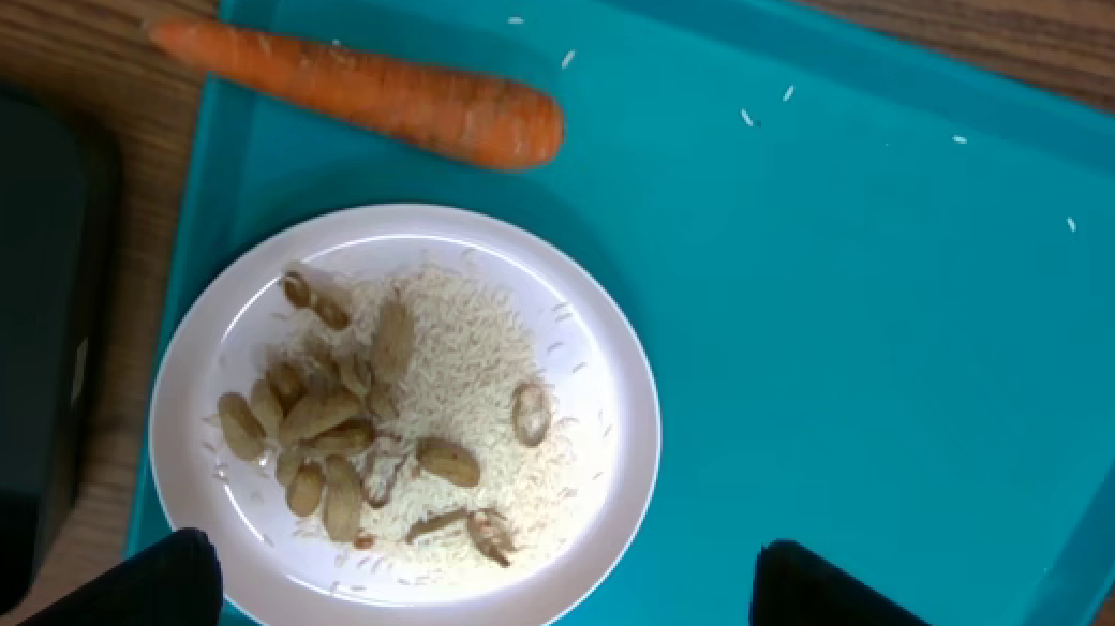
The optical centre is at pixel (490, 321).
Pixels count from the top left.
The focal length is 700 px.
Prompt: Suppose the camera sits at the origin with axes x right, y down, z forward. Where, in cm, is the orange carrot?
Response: -0.4, -6.4, 21.6

